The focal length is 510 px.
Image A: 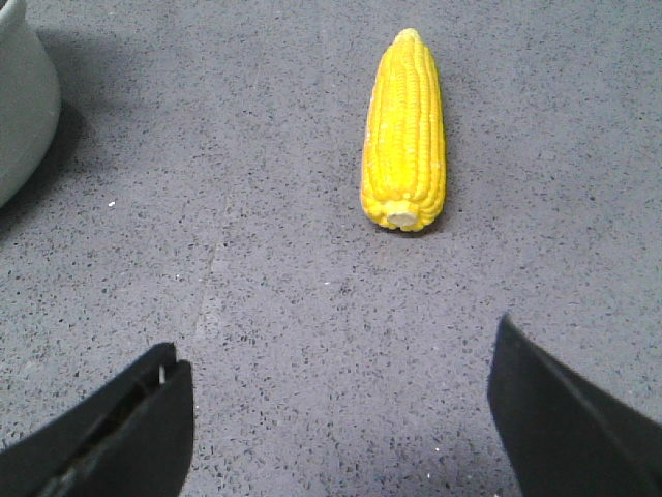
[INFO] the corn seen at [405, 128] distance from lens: 311 mm
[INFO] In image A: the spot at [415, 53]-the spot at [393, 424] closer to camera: the spot at [393, 424]
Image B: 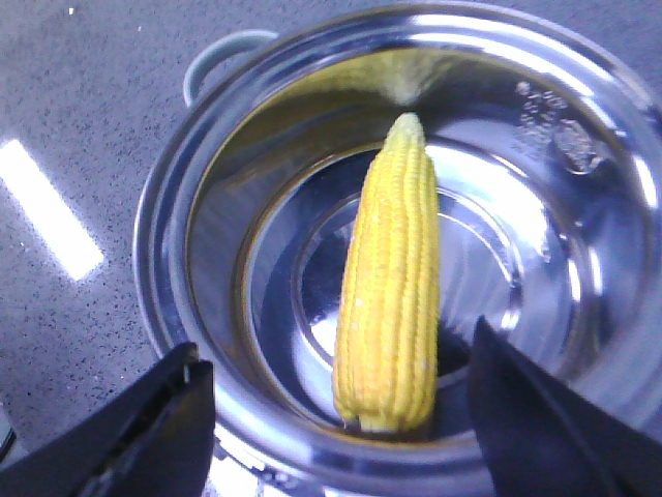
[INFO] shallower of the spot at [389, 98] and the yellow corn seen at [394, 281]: the yellow corn seen at [394, 281]
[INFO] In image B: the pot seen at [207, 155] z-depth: 258 mm
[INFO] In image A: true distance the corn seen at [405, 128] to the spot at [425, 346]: 130 mm
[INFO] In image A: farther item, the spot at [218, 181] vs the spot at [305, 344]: the spot at [218, 181]
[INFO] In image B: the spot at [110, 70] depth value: 484 mm
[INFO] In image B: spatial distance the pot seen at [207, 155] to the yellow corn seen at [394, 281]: 113 mm
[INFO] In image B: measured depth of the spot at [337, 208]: 333 mm
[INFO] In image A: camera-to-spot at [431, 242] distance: 317 mm
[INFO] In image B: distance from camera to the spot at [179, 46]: 488 mm
